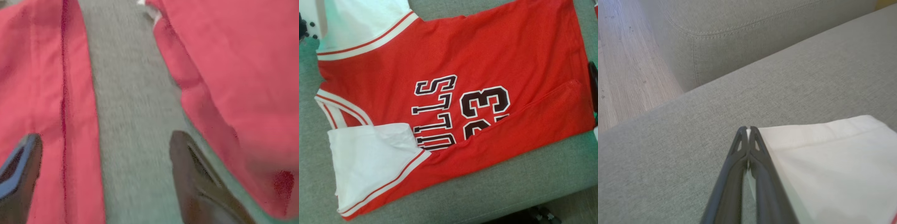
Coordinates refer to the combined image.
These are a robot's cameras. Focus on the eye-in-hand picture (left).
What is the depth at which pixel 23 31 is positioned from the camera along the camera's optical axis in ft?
0.54

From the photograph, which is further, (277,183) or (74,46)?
(74,46)

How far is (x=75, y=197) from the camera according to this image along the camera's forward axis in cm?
11.8

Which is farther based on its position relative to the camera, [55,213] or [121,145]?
[121,145]

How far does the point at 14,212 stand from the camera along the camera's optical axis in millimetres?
77

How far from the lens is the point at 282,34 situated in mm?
126

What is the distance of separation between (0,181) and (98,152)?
54 millimetres

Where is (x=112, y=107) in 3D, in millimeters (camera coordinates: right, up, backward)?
(-17, 2, -148)

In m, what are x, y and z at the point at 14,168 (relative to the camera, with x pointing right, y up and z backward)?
(-0.039, -0.016, -0.086)

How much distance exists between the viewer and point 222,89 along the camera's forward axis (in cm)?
11.6

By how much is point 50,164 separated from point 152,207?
4.4 centimetres

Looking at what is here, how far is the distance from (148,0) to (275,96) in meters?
0.10

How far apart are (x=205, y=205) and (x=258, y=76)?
0.06m

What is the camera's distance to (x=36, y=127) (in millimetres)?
131

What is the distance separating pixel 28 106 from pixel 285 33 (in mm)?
110

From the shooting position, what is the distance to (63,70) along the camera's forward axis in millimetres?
156

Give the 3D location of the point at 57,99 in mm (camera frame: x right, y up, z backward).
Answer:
(-42, 6, -141)

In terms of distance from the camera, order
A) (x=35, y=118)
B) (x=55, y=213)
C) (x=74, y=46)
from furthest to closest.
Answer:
(x=74, y=46)
(x=35, y=118)
(x=55, y=213)

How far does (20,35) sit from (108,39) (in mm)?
49

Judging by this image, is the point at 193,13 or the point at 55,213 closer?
the point at 55,213

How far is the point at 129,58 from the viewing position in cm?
17.0

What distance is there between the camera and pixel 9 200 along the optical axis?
0.242 feet

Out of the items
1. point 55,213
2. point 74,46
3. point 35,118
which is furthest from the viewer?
point 74,46
